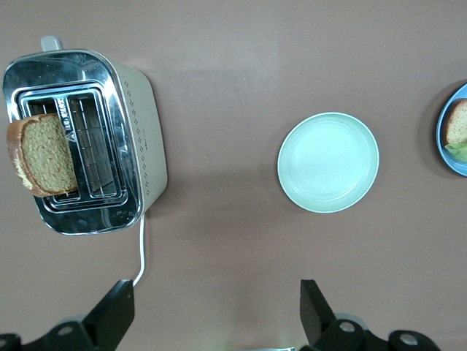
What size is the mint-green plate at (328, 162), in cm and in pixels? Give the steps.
Physical size ≈ 19.9 cm
Edge pixels: (328, 112), (328, 212)
Size in the image = 212 − 112 = 100 px
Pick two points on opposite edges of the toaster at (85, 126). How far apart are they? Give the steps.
Physical size ≈ 24.5 cm
Edge pixels: (67, 50), (112, 231)
Size in the image = √((112 − 67)² + (231 − 50)²) = 187 px
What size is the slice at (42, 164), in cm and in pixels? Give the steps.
Physical size ≈ 9.9 cm
Edge pixels: (30, 117), (50, 194)
Size in the image = √((50 − 30)² + (194 − 117)²) = 80 px
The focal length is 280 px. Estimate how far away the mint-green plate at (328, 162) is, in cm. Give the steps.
Distance from the camera = focal length × physical size / size in the image = 280 × 19.9 / 100 = 55.7 cm
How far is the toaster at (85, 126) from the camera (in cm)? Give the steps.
Distance from the camera = focal length × physical size / size in the image = 280 × 24.5 / 187 = 36.7 cm
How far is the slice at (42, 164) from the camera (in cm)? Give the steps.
Distance from the camera = focal length × physical size / size in the image = 280 × 9.9 / 80 = 34.6 cm
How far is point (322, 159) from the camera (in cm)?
56.6
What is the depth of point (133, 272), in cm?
62.1
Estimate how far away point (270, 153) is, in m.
0.567
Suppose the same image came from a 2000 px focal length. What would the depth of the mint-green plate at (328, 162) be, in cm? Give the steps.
Distance from the camera = focal length × physical size / size in the image = 2000 × 19.9 / 100 = 398.0 cm
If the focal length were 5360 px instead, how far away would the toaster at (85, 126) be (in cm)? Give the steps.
Distance from the camera = focal length × physical size / size in the image = 5360 × 24.5 / 187 = 702.2 cm
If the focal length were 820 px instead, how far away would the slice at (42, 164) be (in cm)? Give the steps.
Distance from the camera = focal length × physical size / size in the image = 820 × 9.9 / 80 = 101.5 cm
